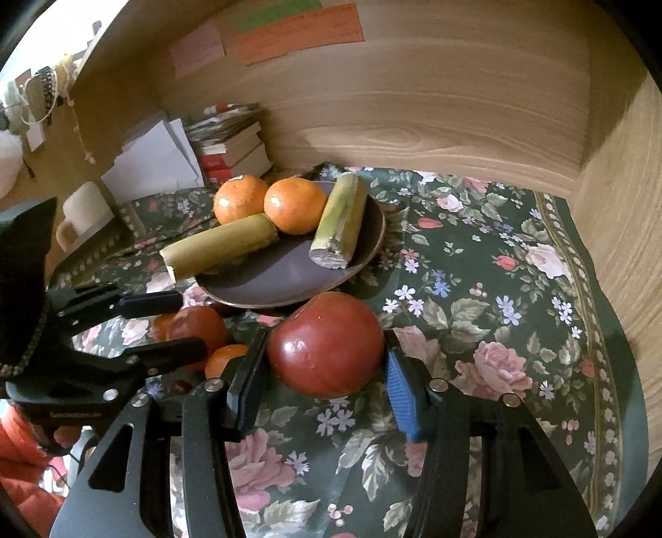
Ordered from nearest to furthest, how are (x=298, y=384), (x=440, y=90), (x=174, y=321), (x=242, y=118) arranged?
(x=298, y=384) → (x=174, y=321) → (x=440, y=90) → (x=242, y=118)

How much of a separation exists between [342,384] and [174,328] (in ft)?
0.404

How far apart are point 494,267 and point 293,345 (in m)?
0.190

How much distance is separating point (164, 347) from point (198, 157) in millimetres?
352

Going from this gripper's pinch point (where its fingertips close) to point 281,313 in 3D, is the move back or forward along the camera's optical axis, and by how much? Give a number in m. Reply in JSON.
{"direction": "forward", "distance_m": 0.065}

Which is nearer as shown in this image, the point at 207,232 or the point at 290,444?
the point at 290,444

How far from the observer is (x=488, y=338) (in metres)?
0.148

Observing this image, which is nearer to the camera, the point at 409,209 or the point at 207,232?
the point at 207,232

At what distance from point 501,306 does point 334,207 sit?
160mm

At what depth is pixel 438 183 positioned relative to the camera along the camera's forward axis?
0.298 metres

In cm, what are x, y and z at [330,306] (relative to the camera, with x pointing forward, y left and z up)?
(9.9, -0.2, -1.3)

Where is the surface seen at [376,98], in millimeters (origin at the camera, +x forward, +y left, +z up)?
(285, -71, 241)

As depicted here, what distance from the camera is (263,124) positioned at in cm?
38.0

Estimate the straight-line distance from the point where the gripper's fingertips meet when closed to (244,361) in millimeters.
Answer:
51

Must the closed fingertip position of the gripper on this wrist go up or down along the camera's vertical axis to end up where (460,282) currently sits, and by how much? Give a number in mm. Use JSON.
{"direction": "up", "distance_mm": 30}

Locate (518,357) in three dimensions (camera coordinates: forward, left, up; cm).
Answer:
(13.1, -13.4, -5.7)

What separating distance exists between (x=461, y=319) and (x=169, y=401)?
0.599 feet

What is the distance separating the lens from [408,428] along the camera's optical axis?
67 millimetres

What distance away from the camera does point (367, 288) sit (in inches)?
7.93

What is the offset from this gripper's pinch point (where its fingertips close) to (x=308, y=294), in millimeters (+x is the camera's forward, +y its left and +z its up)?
(56, 13, 22)

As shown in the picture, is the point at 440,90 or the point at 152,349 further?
the point at 440,90

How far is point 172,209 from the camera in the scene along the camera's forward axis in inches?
13.85

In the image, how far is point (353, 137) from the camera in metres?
0.344

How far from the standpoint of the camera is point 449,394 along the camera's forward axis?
68mm

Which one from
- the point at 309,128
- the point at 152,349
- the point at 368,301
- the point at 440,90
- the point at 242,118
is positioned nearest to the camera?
the point at 152,349

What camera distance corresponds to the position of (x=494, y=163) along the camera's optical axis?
269 mm

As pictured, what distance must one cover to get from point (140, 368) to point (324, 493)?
118 mm
